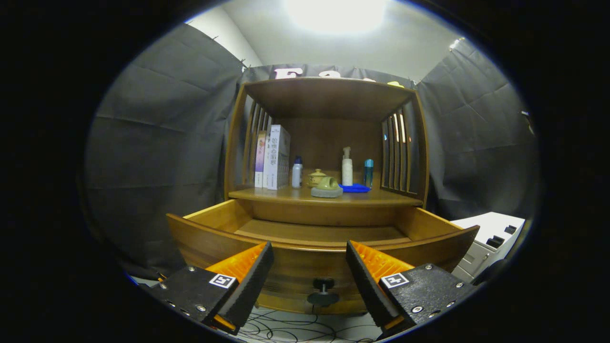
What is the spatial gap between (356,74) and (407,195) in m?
1.52

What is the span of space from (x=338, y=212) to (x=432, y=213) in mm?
1040

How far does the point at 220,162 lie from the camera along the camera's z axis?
0.94m

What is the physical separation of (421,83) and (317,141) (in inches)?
62.28

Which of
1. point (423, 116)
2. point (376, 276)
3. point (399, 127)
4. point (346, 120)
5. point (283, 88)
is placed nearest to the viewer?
point (376, 276)

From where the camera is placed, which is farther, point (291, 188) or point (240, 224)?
point (291, 188)

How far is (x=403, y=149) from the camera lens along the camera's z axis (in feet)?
1.58

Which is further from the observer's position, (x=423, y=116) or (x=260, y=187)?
(x=260, y=187)

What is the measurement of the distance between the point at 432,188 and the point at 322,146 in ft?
3.21

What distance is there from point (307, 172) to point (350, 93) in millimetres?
425

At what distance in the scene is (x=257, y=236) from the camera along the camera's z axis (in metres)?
0.36

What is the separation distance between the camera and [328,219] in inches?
17.87

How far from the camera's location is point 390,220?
1.455 ft

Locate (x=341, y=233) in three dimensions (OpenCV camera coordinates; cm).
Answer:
(9.1, 17.9, 40.8)

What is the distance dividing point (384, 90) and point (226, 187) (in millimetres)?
564

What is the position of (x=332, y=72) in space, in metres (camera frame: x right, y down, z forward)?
(0.234, -1.186, 1.186)

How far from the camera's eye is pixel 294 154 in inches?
27.89

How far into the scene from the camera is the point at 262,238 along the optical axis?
349 millimetres

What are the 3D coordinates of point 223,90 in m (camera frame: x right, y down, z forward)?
(-0.703, -0.818, 0.940)

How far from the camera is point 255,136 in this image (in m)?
0.53

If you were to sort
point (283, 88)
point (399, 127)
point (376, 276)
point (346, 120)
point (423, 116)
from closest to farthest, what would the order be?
point (376, 276)
point (423, 116)
point (283, 88)
point (399, 127)
point (346, 120)

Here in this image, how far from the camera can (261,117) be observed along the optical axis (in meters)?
0.57
